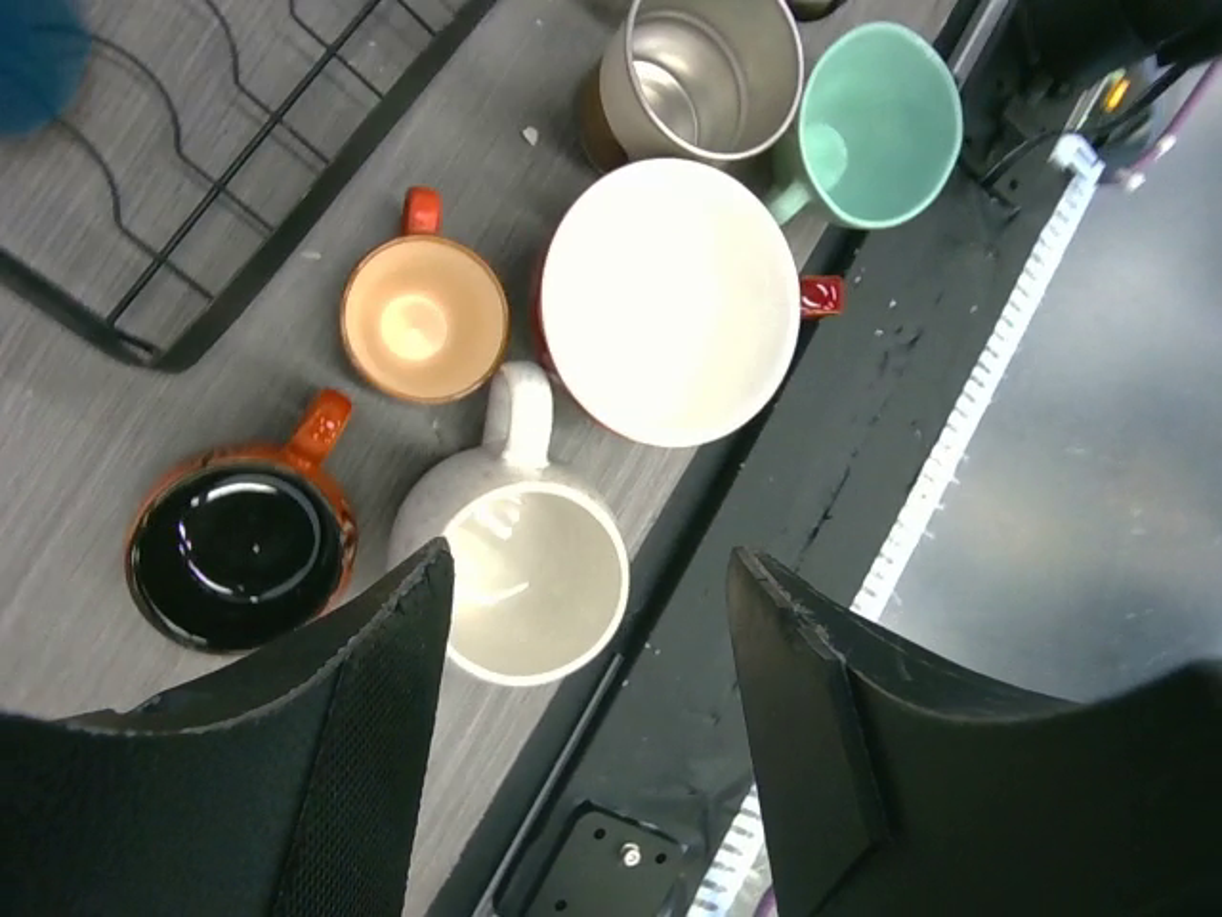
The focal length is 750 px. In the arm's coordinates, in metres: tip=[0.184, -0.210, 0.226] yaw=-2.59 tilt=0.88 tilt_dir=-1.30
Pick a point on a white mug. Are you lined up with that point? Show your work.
White mug: at (537, 543)
Going straight down, the gripper lands at: (485, 499)
Error right in the image ≈ 0.037 m
Error up in the image ≈ -0.029 m
Image right, in the arm's axes = (cos(yaw), sin(yaw)) = (cos(-2.59), sin(-2.59)) = (-0.852, -0.524)
Image up, in the arm's axes = (-sin(yaw), cos(yaw)) = (0.524, -0.852)
Move = error right × image right + error up × image up = 0.037 × (-0.852, -0.524) + (-0.029) × (0.524, -0.852) = (-0.047, 0.005) m
New position = tip + move = (0.184, -0.210) + (-0.047, 0.005) = (0.137, -0.205) m
Length of the move = √((-0.047)² + 0.005²) = 0.047 m
Lined up (within 0.02 m)? 0.047 ≥ 0.02, so no
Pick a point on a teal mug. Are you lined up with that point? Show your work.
Teal mug: at (867, 153)
Going straight down, the gripper lands at: (485, 499)
Error right in the image ≈ 0.213 m
Error up in the image ≈ 0.170 m
Image right, in the arm's axes = (cos(yaw), sin(yaw)) = (cos(-2.59), sin(-2.59)) = (-0.852, -0.524)
Image up, in the arm's axes = (-sin(yaw), cos(yaw)) = (0.524, -0.852)
Move = error right × image right + error up × image up = 0.213 × (-0.852, -0.524) + 0.170 × (0.524, -0.852) = (-0.092, -0.256) m
New position = tip + move = (0.184, -0.210) + (-0.092, -0.256) = (0.092, -0.466) m
Length of the move = √((-0.092)² + (-0.256)²) = 0.272 m
Lined up (within 0.02 m)? 0.272 ≥ 0.02, so no
